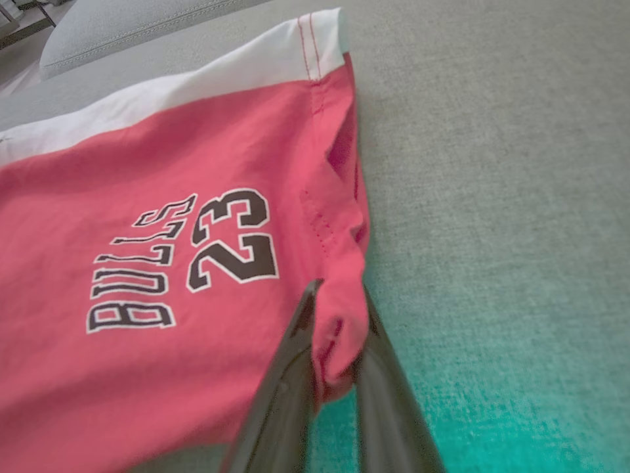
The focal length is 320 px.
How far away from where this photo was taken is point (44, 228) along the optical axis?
0.13 meters

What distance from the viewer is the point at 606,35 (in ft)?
0.47

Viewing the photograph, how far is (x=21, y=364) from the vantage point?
9.8 cm

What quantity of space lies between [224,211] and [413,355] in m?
0.08

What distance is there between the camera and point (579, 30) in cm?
15.0

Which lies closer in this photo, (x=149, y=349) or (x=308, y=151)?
(x=149, y=349)

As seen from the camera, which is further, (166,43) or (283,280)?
(166,43)

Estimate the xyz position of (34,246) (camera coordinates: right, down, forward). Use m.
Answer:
(-0.107, 0.004, 0.125)

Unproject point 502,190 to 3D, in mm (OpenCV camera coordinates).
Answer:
(64, -16, 109)

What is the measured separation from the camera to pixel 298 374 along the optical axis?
0.07m

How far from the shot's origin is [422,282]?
0.10 metres

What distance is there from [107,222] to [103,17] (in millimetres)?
531

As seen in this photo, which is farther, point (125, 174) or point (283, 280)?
point (125, 174)

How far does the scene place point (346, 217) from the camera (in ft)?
0.34

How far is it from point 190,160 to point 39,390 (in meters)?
0.09

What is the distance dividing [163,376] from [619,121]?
17.6 centimetres

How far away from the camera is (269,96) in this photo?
0.14 meters
